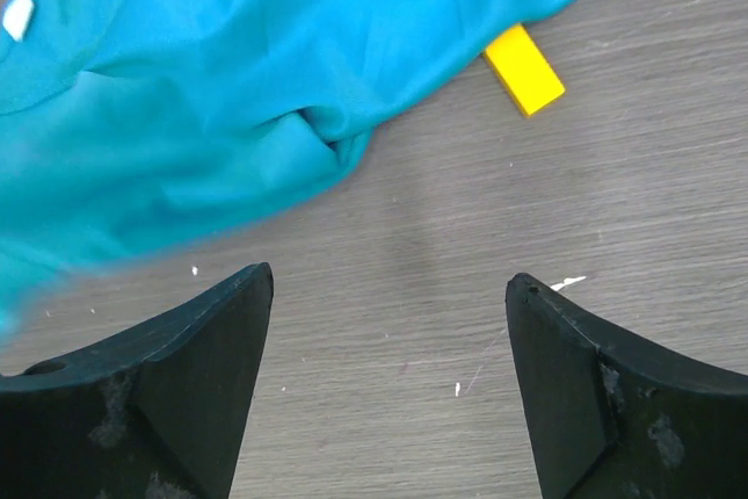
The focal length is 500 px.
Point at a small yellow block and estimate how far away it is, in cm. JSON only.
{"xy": [514, 56], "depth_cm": 29.1}
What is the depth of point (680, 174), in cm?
29.0
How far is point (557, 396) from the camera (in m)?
0.105
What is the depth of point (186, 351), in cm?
9.2
